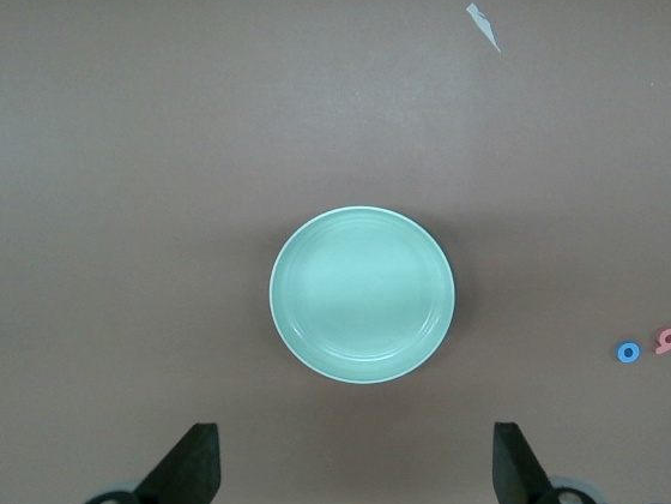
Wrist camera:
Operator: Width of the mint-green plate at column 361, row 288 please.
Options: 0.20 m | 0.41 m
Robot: 0.20 m
